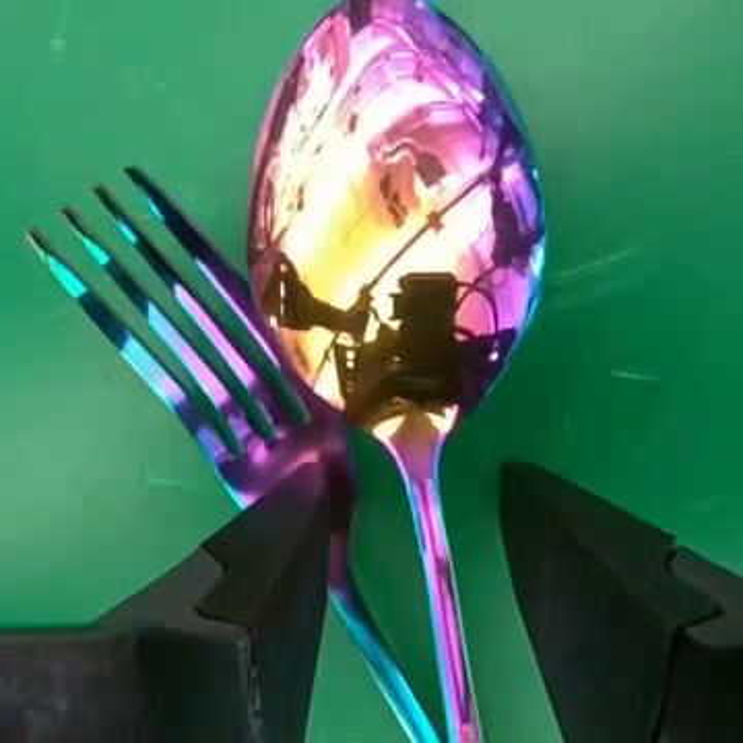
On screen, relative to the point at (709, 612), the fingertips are higher.
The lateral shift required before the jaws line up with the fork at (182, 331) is 0.04 m to the left.
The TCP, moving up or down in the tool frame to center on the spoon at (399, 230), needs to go 0.04 m up.
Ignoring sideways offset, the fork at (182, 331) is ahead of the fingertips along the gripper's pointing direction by 0.01 m.
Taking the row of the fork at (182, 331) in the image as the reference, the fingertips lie below it.
